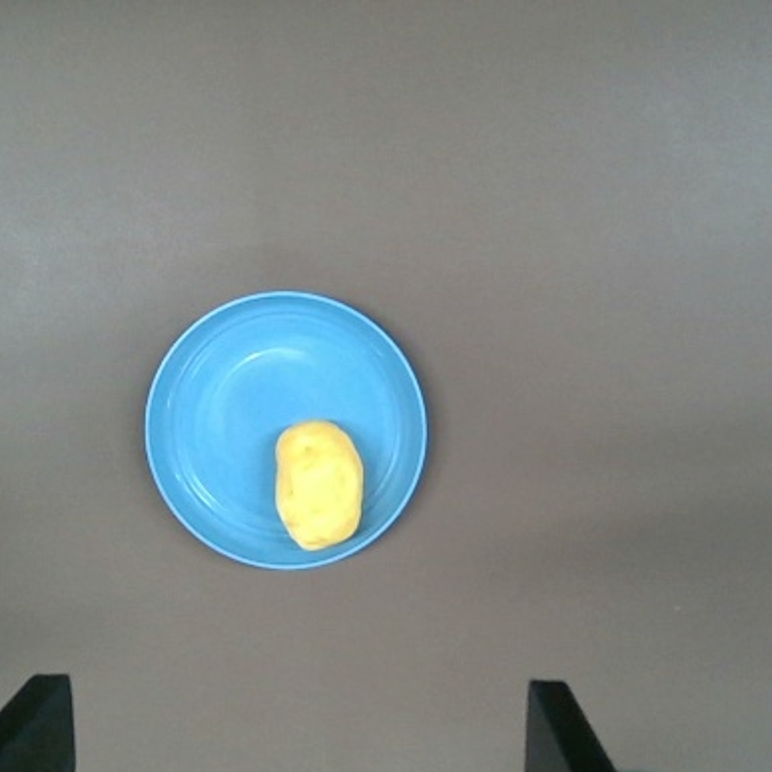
Which way should I slide the picture under the crop box to centre the plate located at (x=214, y=431), right or left?
right
If I pad the canvas so the plate located at (x=214, y=431) ends up centred, which side needs the extra padding, right or left?
left
